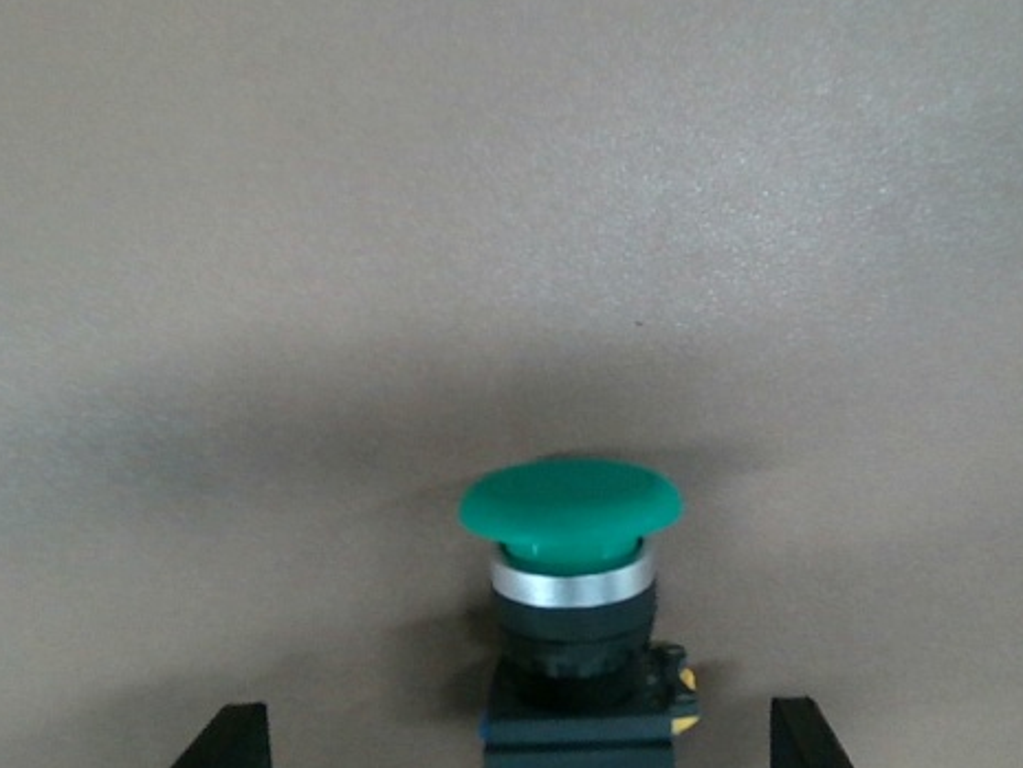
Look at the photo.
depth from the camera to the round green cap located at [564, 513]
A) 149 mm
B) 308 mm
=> A) 149 mm
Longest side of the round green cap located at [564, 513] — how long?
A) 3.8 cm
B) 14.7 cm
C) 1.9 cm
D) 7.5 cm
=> A) 3.8 cm
